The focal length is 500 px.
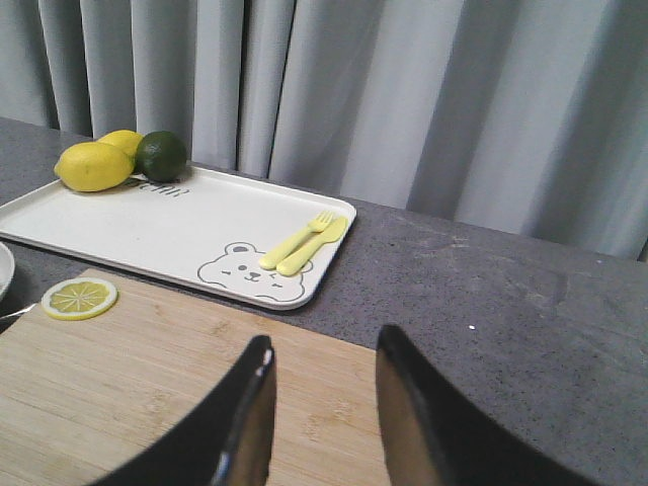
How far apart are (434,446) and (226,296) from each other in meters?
0.431

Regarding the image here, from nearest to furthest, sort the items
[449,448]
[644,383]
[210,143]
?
[449,448] < [644,383] < [210,143]

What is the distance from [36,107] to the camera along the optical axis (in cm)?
84.8

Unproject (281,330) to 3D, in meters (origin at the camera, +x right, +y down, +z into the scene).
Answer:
(-0.034, 0.086, 0.432)

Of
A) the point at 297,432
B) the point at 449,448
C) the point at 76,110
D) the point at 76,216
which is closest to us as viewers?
the point at 449,448

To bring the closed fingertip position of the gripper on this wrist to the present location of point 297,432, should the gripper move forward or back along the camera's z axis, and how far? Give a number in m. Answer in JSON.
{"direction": "forward", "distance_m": 0.224}

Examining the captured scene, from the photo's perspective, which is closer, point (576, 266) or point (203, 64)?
point (576, 266)

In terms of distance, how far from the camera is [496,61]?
26.07 inches

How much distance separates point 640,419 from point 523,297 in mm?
171

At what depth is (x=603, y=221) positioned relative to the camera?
0.722 m

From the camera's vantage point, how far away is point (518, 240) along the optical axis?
0.682m

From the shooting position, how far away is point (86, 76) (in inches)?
32.72

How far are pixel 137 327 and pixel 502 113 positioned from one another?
542mm

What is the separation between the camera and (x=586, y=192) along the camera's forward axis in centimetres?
71.7

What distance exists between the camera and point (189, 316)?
0.435 m

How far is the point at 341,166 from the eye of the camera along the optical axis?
0.798m

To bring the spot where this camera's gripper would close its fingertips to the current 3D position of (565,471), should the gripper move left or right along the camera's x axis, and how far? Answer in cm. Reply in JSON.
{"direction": "right", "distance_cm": 2.7}

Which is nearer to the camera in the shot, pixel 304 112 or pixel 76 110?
pixel 304 112

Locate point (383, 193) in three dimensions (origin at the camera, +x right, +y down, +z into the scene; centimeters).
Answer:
(9.6, -5.8, 76.5)

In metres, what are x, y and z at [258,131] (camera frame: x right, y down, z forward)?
(-0.093, -0.150, 0.745)

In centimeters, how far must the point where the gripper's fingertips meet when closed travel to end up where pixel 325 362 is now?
29.6

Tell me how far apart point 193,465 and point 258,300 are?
0.414 metres

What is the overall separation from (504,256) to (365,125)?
0.279 meters

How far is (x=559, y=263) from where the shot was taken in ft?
2.086

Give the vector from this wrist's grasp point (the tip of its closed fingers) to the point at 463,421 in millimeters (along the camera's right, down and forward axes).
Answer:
(18, -4, -42)

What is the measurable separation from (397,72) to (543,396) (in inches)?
17.74

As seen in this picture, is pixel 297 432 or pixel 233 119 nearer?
pixel 297 432
